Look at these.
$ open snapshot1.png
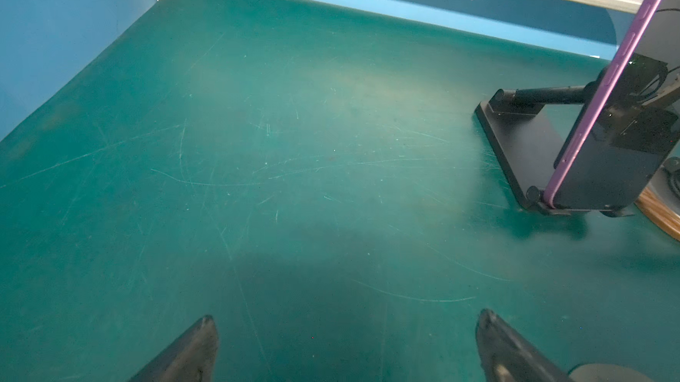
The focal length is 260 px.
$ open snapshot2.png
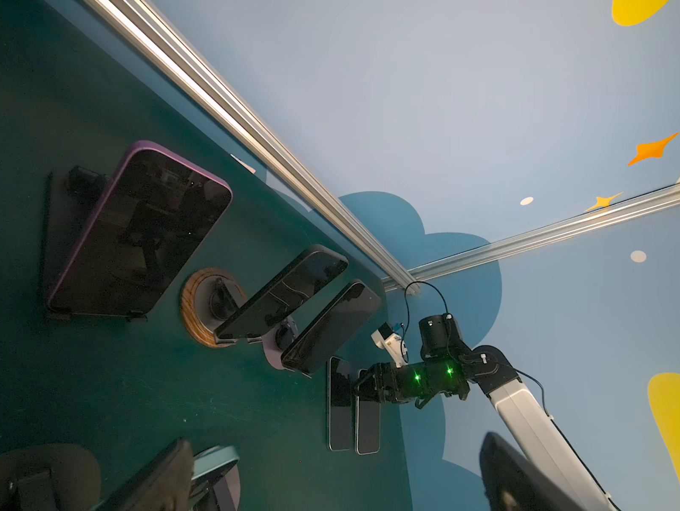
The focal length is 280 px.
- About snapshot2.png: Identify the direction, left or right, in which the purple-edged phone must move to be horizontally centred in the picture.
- right
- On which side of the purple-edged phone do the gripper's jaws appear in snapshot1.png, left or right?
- left
